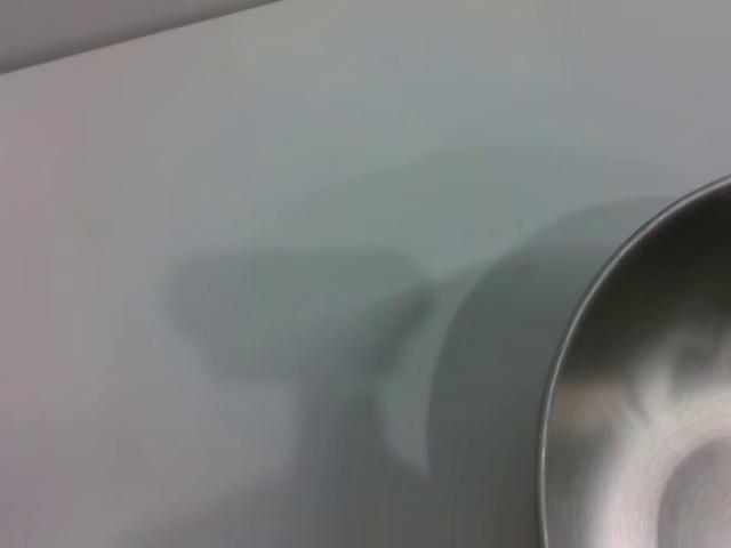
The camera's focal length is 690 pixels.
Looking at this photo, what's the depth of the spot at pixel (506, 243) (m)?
0.339m.
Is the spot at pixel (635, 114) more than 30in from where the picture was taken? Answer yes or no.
No.
